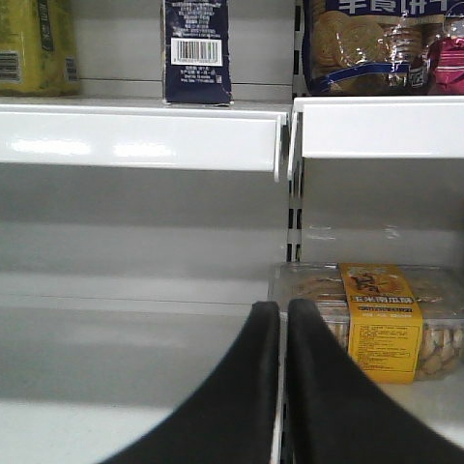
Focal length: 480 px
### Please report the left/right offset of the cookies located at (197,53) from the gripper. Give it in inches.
2.0 to the left

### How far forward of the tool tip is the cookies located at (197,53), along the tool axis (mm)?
212

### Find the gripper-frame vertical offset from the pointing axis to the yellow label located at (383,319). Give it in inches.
7.8 down

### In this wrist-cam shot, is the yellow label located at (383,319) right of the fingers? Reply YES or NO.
YES

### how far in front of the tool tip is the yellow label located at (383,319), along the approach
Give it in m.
0.308

